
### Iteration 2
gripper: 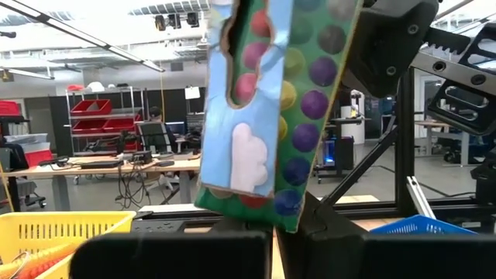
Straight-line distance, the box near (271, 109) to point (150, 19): 5.01 metres.
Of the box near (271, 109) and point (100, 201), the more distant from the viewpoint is point (100, 201).

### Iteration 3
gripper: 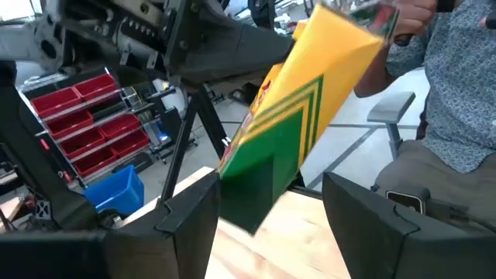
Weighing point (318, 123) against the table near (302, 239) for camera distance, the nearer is point (318, 123).

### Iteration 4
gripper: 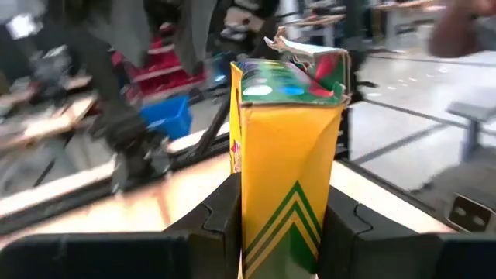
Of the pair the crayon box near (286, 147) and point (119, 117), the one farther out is point (119, 117).
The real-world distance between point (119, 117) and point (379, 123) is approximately 2.46 metres.
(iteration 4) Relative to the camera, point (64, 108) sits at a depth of 1.89 metres.

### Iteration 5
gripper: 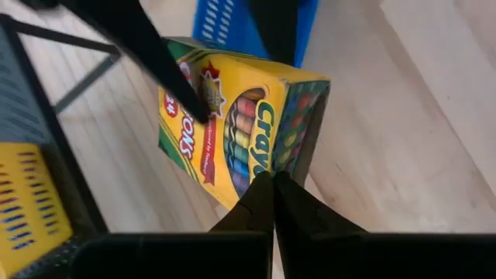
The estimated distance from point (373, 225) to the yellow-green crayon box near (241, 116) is 0.23 metres.
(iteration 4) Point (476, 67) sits 3.22 metres from the camera.
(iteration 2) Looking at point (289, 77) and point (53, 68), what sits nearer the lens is point (289, 77).
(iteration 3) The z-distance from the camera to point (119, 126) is 3.85 metres.
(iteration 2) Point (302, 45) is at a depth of 0.07 metres.
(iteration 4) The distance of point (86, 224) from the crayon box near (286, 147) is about 0.54 metres.
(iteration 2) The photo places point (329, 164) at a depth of 3.99 metres.
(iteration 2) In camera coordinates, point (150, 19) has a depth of 4.28 metres.
